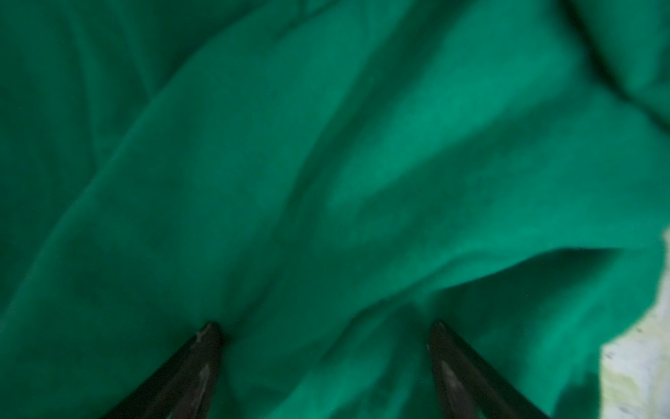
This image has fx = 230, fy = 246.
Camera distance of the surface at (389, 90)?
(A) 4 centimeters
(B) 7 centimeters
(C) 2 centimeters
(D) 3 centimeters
(B)
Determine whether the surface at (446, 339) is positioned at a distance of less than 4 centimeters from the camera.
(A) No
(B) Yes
(A)
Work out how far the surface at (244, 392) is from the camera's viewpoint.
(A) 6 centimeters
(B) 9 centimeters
(B)
